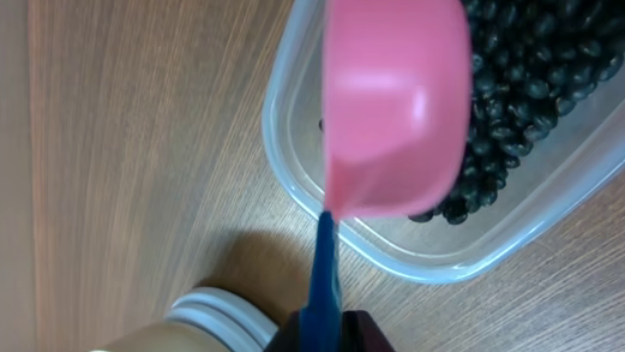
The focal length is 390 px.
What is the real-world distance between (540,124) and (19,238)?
621 millimetres

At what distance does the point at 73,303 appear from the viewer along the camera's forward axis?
0.556 m

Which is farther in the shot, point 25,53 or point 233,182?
point 25,53

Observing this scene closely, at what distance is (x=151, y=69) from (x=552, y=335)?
0.328 metres

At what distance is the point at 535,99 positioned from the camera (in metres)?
0.156

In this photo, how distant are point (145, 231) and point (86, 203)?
9.4 centimetres

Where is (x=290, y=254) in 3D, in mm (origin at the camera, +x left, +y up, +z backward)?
(16, -60, -299)

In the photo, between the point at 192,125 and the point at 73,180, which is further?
the point at 73,180

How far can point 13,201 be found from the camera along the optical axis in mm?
485

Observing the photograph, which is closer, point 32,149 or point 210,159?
point 210,159

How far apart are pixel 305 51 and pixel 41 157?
419mm

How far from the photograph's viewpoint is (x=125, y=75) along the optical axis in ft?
1.065

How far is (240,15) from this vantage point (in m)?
0.248

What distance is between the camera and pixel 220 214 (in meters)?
0.325

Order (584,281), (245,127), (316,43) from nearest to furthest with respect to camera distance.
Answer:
(316,43) < (584,281) < (245,127)

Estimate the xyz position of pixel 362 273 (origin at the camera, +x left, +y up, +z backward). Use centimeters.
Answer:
(-3.6, -6.8, -26.9)

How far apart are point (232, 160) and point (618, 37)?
238mm

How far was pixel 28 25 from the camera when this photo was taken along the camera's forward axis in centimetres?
37.0

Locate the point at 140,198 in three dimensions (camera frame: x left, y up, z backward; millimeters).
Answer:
(162, -22, -376)

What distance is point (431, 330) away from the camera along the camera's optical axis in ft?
0.843

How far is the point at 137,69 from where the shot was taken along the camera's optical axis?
0.314 m

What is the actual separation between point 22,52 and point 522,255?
462 mm

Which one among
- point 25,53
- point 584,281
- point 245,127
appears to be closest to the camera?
point 584,281
